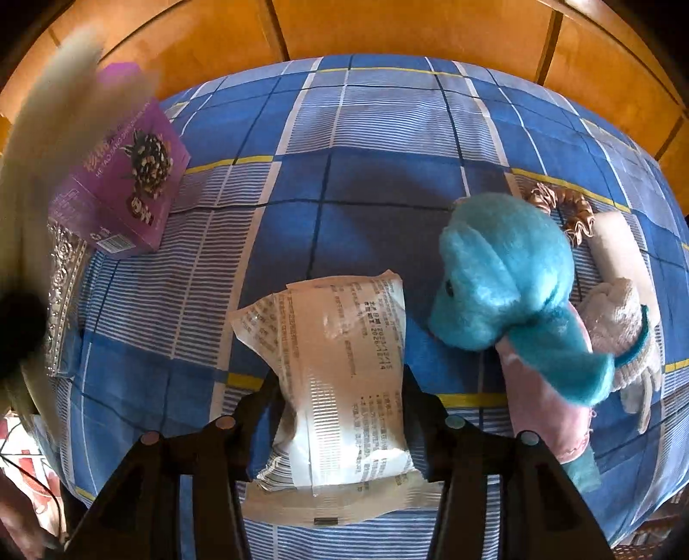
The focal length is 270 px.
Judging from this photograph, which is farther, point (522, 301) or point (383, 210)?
point (383, 210)

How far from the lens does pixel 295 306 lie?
0.107m

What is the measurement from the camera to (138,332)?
141 mm

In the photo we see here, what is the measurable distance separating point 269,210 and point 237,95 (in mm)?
193

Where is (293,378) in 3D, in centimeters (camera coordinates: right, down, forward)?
(-1.7, 3.0, 9.8)

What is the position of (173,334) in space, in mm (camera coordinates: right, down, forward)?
(-99, 20, 137)

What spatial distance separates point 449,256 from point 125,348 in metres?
0.201

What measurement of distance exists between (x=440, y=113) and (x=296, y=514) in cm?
28.7

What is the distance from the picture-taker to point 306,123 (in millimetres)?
177

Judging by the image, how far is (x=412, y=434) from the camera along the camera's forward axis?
8.3 centimetres

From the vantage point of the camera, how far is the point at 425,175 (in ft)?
0.488

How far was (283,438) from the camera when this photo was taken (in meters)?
0.092

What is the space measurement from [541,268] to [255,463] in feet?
0.349

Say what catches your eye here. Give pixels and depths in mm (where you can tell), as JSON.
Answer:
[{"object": "bronze scrunchie", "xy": [564, 211]}, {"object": "bed", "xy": [387, 129], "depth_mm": 165}, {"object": "white roll", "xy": [620, 241]}, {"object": "ornate silver box", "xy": [64, 293]}, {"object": "blue plush toy", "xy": [508, 267], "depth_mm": 69}, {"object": "white printed packet", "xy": [336, 366], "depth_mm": 100}]

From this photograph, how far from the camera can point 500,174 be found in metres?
0.143

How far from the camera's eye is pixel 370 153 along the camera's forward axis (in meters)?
0.159

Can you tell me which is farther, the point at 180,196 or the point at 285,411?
the point at 180,196

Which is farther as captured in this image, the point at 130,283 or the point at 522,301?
the point at 130,283
